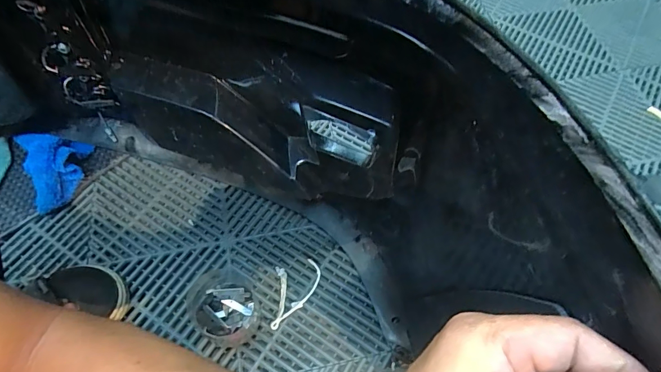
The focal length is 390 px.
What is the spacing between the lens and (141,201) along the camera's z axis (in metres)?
0.62

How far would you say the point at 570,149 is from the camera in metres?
0.16

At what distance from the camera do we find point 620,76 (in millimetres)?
759

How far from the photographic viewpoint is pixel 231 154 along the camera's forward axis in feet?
1.62

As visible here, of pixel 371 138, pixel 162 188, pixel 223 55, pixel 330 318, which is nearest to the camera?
pixel 371 138

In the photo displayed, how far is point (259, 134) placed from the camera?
0.47 m

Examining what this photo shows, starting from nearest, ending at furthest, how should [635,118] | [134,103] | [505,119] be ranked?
[505,119]
[134,103]
[635,118]

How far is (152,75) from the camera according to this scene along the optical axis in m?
0.48

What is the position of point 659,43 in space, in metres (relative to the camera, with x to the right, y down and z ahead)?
(0.683, -0.295, 0.812)

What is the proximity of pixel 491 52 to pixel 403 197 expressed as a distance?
298 mm

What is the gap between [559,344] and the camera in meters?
0.16

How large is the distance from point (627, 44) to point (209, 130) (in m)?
0.86

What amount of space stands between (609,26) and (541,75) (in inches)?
35.83

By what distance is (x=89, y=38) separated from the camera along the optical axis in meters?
0.45

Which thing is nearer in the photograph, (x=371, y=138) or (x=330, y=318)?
(x=371, y=138)

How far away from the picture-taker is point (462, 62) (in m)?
0.21

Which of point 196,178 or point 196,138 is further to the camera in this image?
point 196,178

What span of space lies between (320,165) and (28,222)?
0.46 metres

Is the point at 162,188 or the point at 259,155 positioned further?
the point at 162,188

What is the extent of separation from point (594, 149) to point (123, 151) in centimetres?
67.5

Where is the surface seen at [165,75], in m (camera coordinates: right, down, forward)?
(-0.199, -0.134, 0.473)

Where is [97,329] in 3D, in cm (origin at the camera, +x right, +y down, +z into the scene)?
(-15.1, 9.3, 25.4)

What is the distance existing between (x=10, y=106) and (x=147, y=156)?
18.9 cm
